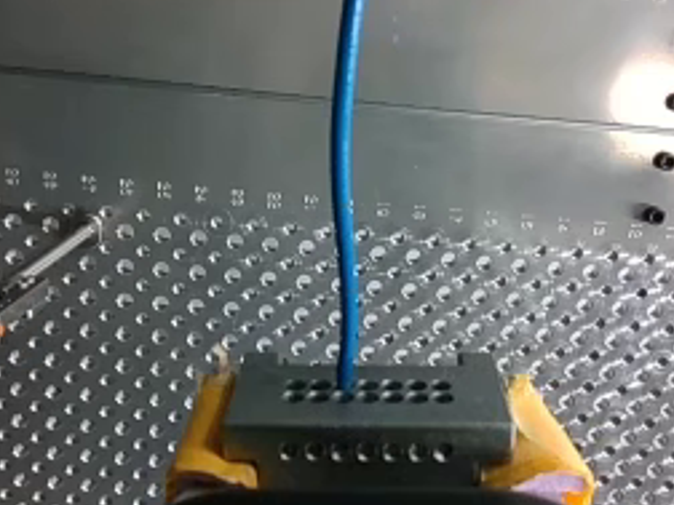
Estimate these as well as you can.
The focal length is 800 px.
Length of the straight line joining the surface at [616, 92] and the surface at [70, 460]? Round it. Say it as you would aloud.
thirty-seven centimetres
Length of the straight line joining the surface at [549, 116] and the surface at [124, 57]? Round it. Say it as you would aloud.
twenty-two centimetres
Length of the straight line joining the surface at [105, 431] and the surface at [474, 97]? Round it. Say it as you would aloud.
twenty-nine centimetres
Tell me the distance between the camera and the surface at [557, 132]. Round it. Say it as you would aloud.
forty-three centimetres
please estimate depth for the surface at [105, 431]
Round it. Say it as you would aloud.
forty-eight centimetres
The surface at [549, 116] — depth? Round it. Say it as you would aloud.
forty-three centimetres
